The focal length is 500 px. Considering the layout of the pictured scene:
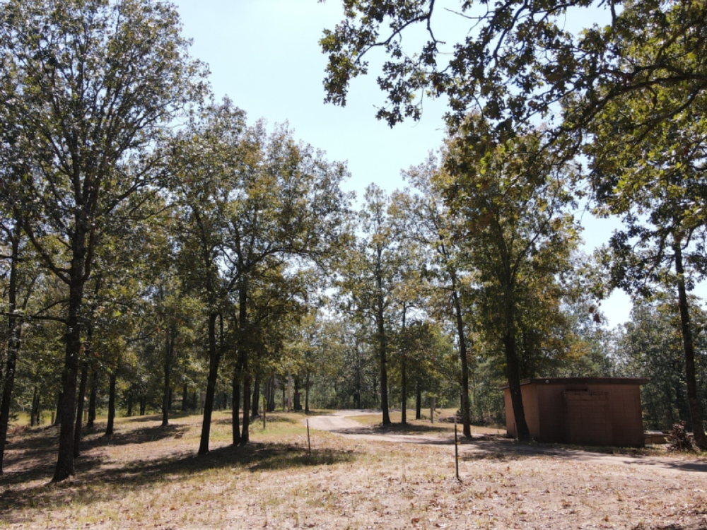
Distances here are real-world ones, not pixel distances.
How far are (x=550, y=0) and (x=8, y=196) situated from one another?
12.0m

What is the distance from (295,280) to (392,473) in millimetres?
9793

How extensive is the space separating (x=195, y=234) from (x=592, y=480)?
15.3 meters

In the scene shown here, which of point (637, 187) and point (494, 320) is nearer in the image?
point (637, 187)

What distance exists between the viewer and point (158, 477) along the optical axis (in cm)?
1430

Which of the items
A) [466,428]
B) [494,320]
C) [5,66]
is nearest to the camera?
[5,66]

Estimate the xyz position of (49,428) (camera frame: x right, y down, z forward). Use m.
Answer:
(-21.56, 11.59, 35.22)

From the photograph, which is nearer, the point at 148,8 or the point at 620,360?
the point at 148,8

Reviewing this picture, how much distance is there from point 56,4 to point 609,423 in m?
24.4

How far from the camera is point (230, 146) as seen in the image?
18703 mm

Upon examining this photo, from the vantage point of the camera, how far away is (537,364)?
1265 inches

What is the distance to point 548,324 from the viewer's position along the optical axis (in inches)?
992

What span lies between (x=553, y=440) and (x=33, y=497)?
19544 millimetres

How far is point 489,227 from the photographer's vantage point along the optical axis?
20500 mm

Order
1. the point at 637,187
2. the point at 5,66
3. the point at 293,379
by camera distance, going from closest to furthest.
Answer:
the point at 637,187 → the point at 5,66 → the point at 293,379

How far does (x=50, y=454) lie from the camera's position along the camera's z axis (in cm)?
2328

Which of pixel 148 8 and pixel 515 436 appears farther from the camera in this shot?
pixel 515 436

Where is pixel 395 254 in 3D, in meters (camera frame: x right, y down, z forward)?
(2.83, -0.74, 33.41)

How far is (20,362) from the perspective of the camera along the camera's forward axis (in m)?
19.7

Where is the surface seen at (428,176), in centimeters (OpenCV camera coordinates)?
(400, -476, 2667)

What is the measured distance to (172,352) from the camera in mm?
30484

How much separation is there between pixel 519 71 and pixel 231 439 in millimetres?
22532

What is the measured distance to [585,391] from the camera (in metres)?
21.1
